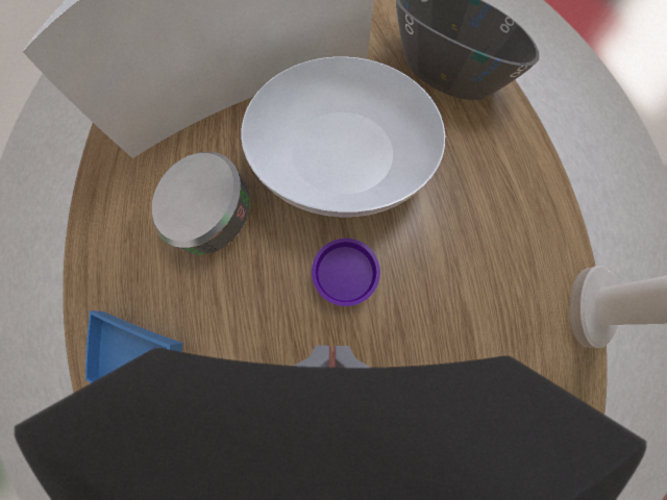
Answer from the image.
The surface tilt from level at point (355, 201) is 36 degrees.
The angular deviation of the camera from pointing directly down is 13 degrees.
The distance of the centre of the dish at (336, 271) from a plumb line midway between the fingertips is 5.5 cm.
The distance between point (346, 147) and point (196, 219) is 14.3 cm.
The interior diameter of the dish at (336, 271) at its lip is 4.5 cm.
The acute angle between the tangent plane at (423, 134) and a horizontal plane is 54 degrees.
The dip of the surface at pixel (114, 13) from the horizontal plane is 90 degrees.
